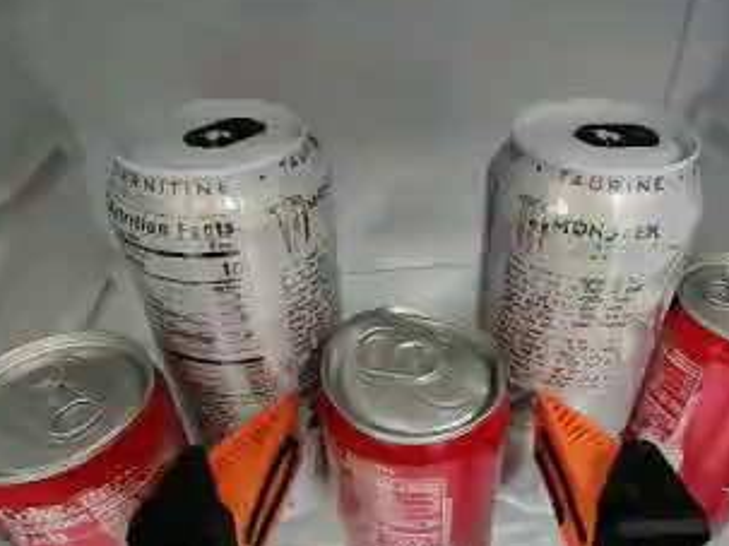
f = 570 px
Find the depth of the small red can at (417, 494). I'd estimate 156 mm.
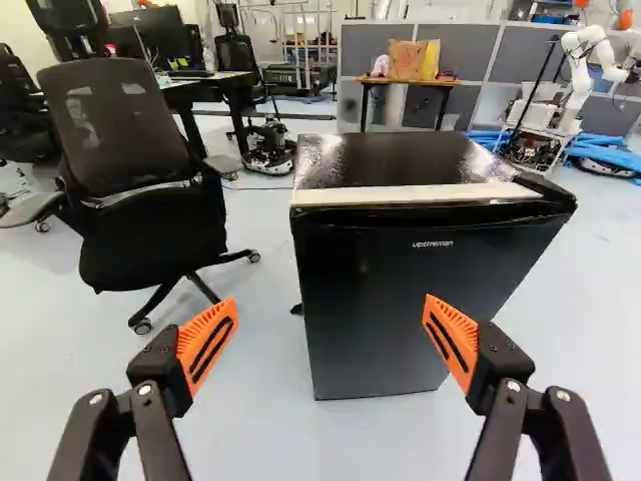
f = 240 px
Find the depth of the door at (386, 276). I'd estimate 442 mm.
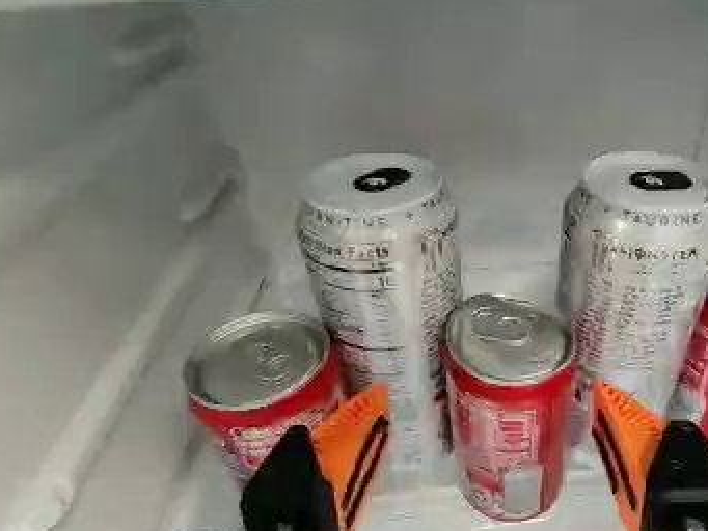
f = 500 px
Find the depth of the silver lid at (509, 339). I'd estimate 190 mm.
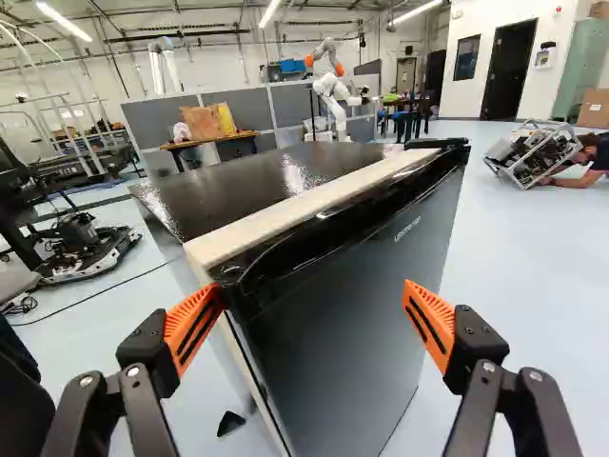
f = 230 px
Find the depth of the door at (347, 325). I'd estimate 255 mm.
